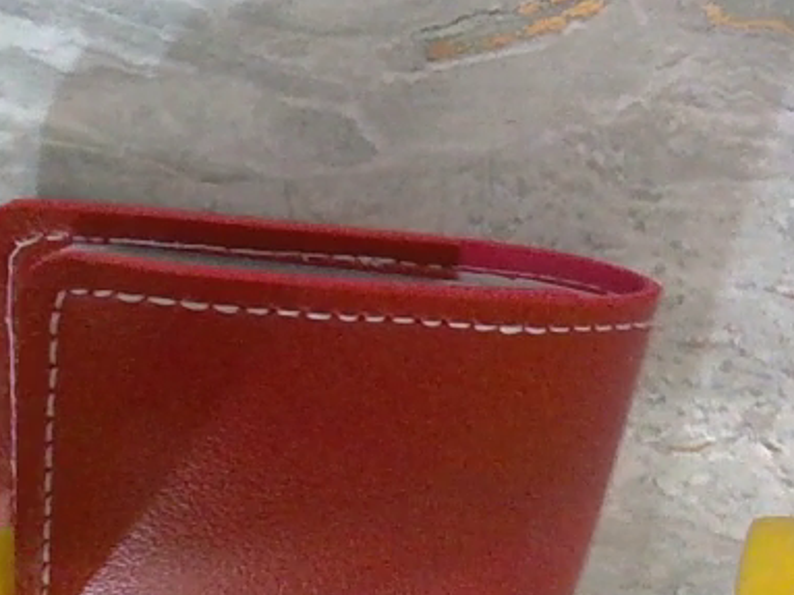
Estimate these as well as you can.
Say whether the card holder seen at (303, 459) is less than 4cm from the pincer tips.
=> yes
